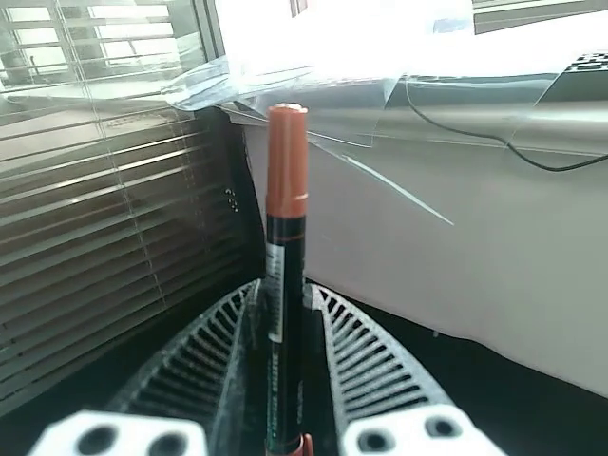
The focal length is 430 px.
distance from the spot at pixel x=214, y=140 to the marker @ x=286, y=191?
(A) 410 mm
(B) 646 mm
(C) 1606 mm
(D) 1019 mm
B
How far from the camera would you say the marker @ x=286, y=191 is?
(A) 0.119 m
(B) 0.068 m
A
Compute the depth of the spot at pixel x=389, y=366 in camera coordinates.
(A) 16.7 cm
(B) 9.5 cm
B
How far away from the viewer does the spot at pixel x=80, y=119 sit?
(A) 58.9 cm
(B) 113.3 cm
A
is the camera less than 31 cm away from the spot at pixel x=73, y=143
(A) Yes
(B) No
B
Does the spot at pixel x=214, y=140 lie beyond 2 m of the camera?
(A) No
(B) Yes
A
